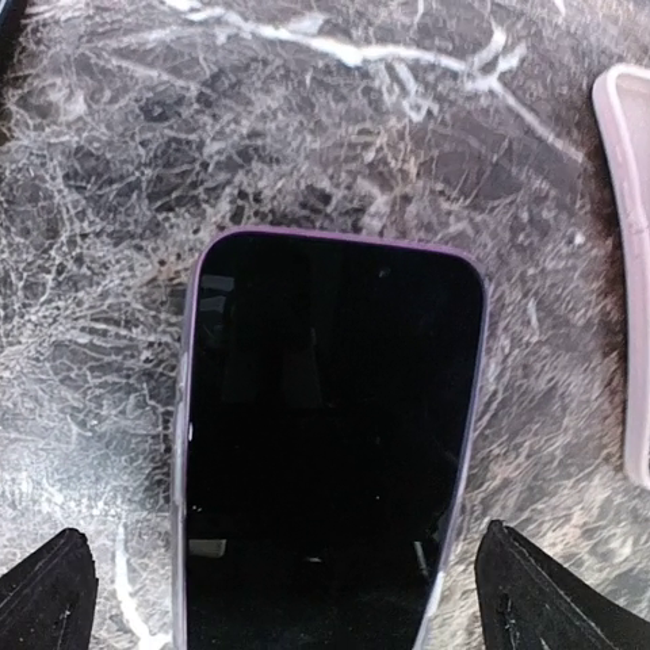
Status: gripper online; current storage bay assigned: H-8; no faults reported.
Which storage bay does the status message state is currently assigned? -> Bay H-8
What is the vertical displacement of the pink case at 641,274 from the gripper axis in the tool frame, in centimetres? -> Up 5.2 centimetres.
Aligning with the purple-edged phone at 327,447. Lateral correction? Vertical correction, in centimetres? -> Right 0.9 centimetres, up 1.5 centimetres.
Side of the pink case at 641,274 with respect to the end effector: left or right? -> Right.
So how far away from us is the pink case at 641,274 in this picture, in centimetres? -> 11.7 centimetres.
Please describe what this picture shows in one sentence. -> A smartphone with a dark screen and a purple edge lies on a dark marbled surface between two black gripper fingers, with part of a pale pink case visible at the right.
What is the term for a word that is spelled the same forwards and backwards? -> Such a word is called a palindrome.
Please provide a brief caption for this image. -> Smartphone on a marbled surface
